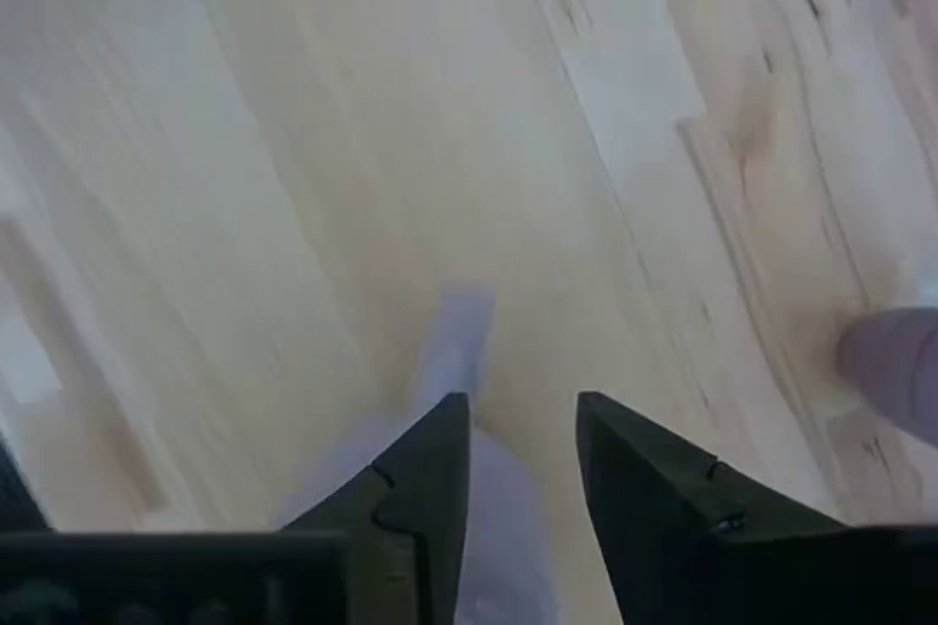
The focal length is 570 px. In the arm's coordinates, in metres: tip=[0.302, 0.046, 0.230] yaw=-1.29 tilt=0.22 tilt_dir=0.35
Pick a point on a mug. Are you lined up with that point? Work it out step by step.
Mug: pixel (466, 355)
Where the gripper would land: (502, 330)
Error right in the picture ≈ -0.014 m
Error up in the picture ≈ -0.008 m
Picture right, in the arm's axes = (cos(yaw), sin(yaw)) = (cos(-1.29), sin(-1.29)) = (0.277, -0.961)
Picture up, in the arm's axes = (-sin(yaw), cos(yaw)) = (0.961, 0.277)
Move = error right · picture right + error up · picture up = -0.014 · (0.277, -0.961) + (-0.008) · (0.961, 0.277) = (-0.012, 0.011) m
Goal = tip + move = (0.302, 0.046) + (-0.012, 0.011) = (0.290, 0.057) m
Length of the move = √((-0.012)² + 0.011²) = 0.016 m
Lined up (within 0.02 m)? 0.016 < 0.02, so yes
